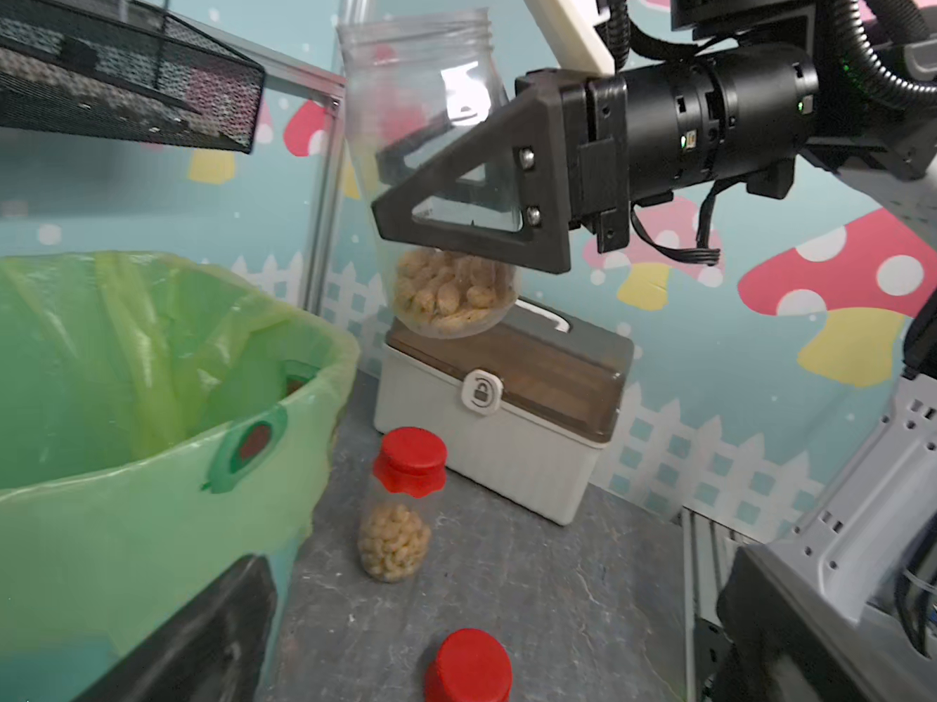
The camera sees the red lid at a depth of 369 mm.
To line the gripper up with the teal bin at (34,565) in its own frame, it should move 151 mm left and 49 mm down.
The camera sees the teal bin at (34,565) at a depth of 153 mm.
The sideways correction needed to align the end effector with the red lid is 21 mm left.
